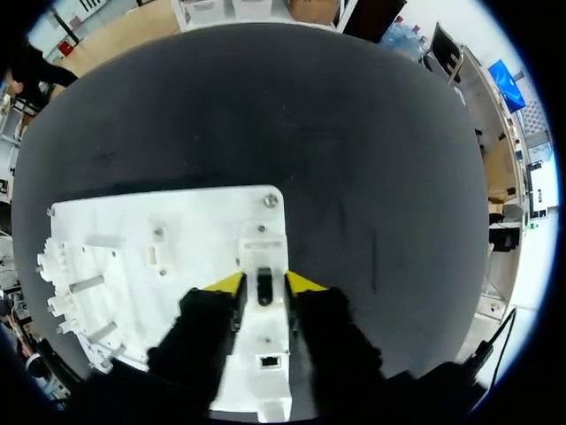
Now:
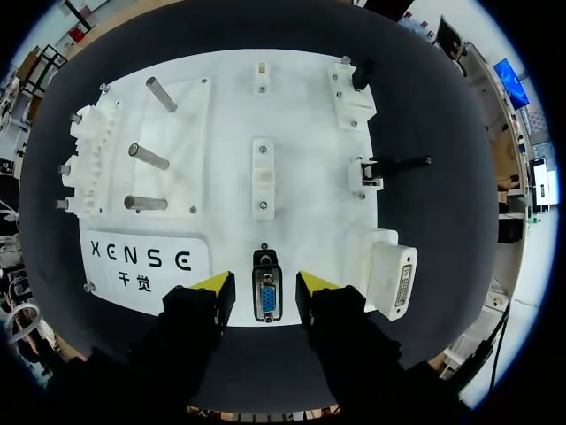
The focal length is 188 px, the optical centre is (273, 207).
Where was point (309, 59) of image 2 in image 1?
[217, 208]
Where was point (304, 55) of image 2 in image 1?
[211, 199]
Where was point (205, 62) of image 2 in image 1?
[114, 215]
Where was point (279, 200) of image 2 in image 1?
hidden
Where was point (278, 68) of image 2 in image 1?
[178, 233]
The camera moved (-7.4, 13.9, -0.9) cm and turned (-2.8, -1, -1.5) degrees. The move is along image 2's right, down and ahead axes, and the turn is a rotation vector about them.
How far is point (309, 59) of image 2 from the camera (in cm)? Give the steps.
Same point in image 1: (217, 208)
Lens distortion: too large to triangulate
Depth ≈ 14.0 cm
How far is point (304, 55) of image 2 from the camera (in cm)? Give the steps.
Same point in image 1: (211, 199)
Lens distortion: too large to triangulate
Depth ≈ 14.0 cm
